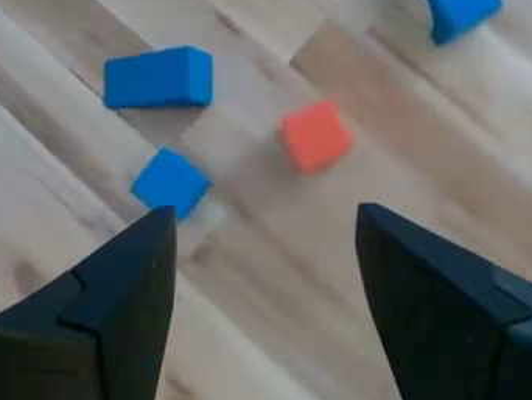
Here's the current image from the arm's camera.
Question: Does the small blue cube @ (170, 182) lie closer than 100 millimeters to the tips of the claw? (Y/N)
Answer: N

Question: Align with the orange cube @ (316, 137): left or right? Tell me briefly.
Answer: The orange cube @ (316, 137)? right.

Question: Along the approach direction, how far must the gripper still advance to reach the orange cube @ (316, 137)? Tell me briefly.
Answer: Around 149 millimeters to go.

